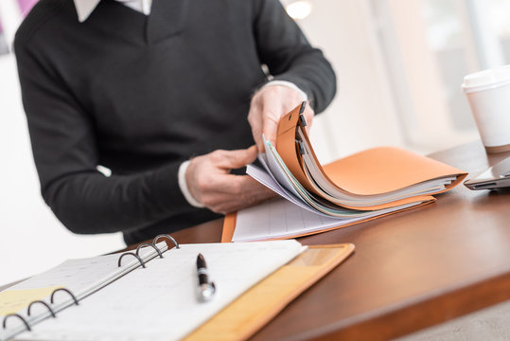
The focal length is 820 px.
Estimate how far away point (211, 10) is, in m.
1.80
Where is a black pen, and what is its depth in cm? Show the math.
Location: (203, 280)
Endpoints: (200, 254), (207, 300)
Size in pixels = √((207 - 200)² + (300 - 254)²) = 47 px
Actual size ≈ 5.5 cm
Distance from the camera = focal length · actual size / size in pixels = 820 · 5.5 / 47 = 96.0 cm
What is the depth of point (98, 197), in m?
1.57
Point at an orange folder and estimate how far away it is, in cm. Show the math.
Location: (358, 172)
Endpoints: (229, 214), (462, 180)
Size in pixels = √((462 - 229)² + (214 - 180)²) = 235 px
Actual size ≈ 35.8 cm
Distance from the camera = focal length · actual size / size in pixels = 820 · 35.8 / 235 = 124.9 cm
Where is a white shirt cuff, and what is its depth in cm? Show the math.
Location: (184, 186)
Endpoints: (180, 166), (195, 206)
Size in pixels = √((195 - 180)² + (206 - 166)²) = 43 px
Actual size ≈ 7.7 cm
Distance from the camera = focal length · actual size / size in pixels = 820 · 7.7 / 43 = 146.8 cm
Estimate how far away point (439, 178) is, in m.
1.20
